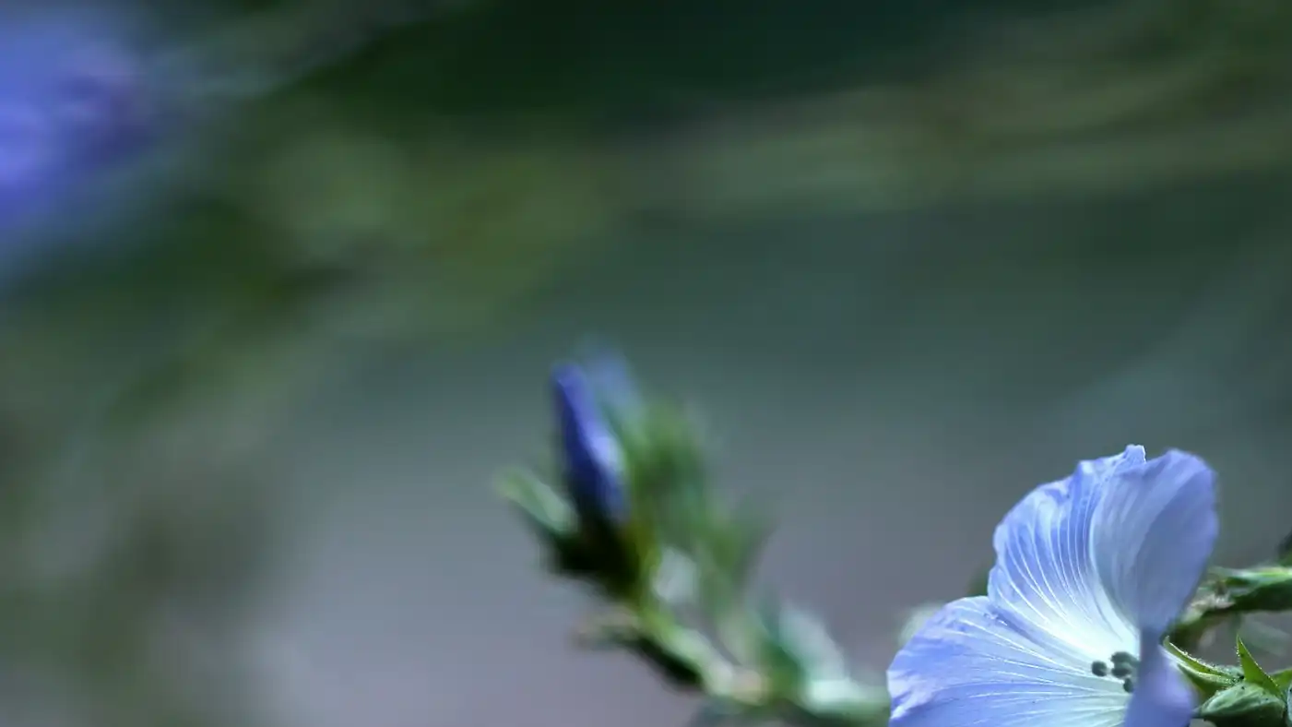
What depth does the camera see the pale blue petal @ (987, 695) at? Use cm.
12.7 centimeters
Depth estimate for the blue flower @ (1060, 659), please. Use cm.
12.9 centimeters
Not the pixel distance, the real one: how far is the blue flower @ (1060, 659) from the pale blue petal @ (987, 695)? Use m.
0.005 meters
